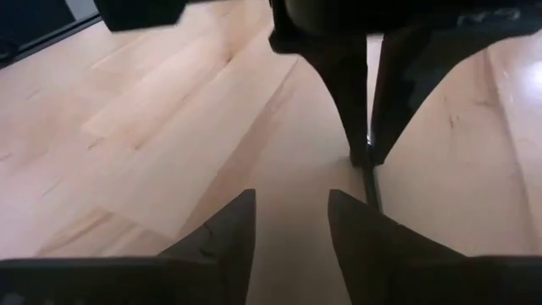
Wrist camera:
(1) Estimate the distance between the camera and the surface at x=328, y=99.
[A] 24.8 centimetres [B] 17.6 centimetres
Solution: B
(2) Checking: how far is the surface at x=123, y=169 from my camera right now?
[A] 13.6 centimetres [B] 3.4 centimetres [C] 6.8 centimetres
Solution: A
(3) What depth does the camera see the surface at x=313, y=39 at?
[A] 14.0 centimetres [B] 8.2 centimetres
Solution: B
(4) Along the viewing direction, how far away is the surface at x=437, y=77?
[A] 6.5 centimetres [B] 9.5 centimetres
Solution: B
